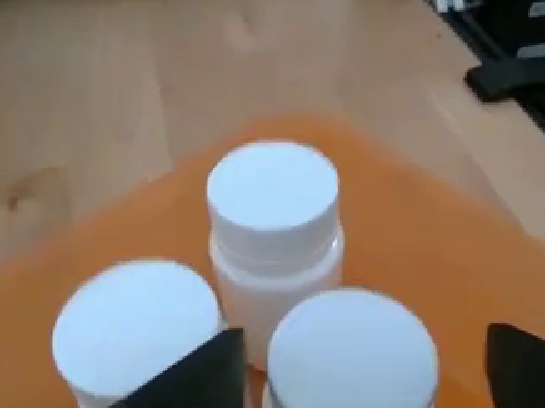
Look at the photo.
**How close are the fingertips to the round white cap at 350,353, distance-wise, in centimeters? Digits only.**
0.4

